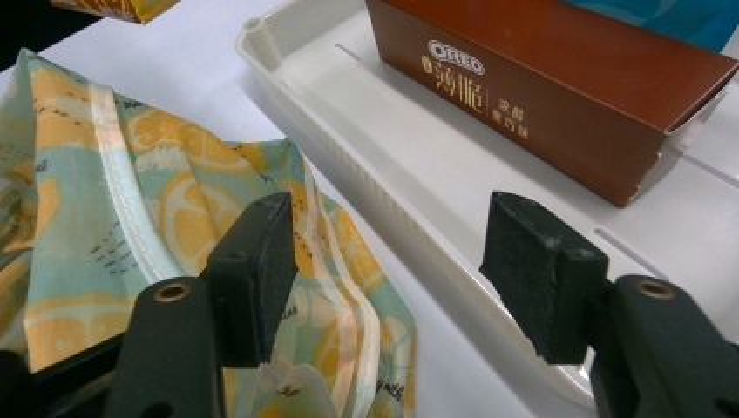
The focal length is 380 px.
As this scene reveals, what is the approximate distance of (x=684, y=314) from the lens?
6.0 cm

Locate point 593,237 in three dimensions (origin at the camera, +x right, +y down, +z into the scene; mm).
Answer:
(105, 14, 177)

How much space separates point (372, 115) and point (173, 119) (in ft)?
0.45

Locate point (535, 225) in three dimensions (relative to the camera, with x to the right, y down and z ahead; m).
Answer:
(0.036, 0.004, 0.080)

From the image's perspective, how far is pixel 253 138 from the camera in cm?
26.8

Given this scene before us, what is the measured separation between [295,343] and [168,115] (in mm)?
100

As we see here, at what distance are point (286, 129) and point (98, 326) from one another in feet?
0.66

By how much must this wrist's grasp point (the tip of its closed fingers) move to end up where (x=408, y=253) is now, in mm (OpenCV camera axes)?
(12, 16, 82)

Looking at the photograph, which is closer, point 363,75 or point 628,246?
point 628,246

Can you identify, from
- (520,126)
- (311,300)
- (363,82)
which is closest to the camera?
(311,300)

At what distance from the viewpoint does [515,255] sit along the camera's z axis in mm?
85

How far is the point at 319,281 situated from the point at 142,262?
0.07 meters

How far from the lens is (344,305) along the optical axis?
0.476 ft

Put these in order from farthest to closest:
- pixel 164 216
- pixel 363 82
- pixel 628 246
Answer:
pixel 363 82 > pixel 628 246 > pixel 164 216

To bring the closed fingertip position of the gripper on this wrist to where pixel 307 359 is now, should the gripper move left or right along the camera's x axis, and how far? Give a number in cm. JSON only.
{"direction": "left", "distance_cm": 3.0}

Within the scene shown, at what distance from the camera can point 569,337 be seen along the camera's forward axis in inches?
2.94

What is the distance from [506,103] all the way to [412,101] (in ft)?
0.23

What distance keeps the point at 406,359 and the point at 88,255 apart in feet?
0.39

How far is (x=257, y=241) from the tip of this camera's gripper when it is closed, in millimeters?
49

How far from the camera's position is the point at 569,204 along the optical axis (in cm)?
18.9

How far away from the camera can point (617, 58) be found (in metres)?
0.16

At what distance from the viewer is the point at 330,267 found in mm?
167

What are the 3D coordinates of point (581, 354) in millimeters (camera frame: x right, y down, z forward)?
(43, 30, 76)

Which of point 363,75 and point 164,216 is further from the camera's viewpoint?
point 363,75

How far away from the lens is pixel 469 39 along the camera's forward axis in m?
0.19

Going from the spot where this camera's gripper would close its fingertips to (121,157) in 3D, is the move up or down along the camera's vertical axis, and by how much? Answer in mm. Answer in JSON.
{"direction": "up", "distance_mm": 22}
